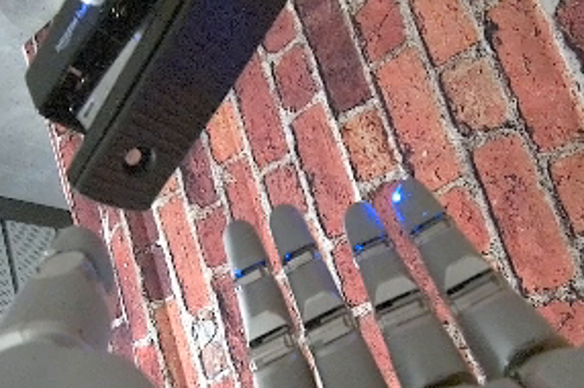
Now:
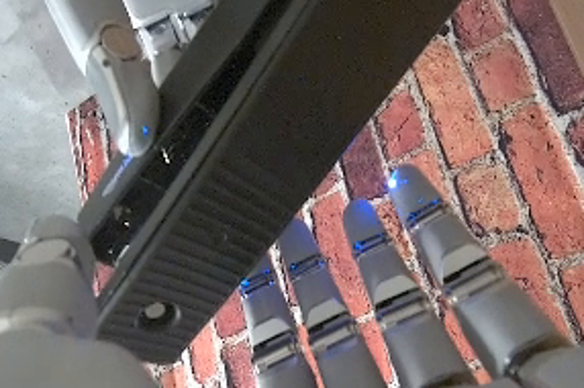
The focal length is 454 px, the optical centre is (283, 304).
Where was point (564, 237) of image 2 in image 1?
[553, 129]
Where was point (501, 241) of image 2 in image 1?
[489, 140]
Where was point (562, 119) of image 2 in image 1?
[550, 0]
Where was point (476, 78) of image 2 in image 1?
out of view
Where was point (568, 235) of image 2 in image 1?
[557, 126]
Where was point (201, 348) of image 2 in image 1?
[191, 278]
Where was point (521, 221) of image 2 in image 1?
[509, 116]
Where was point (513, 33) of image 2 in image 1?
out of view
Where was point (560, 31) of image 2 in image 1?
out of view
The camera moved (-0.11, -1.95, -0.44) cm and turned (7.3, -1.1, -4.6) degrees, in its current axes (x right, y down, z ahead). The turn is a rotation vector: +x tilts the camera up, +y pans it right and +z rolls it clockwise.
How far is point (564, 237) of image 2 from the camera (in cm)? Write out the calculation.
Same point in image 1: (553, 129)
Lens distortion: small, but non-square pixels can throw off triangulation
Depth ~ 53.5 cm
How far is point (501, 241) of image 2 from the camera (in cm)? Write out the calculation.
Same point in image 1: (489, 140)
Lens distortion: small, but non-square pixels can throw off triangulation
Depth ~ 56.3 cm
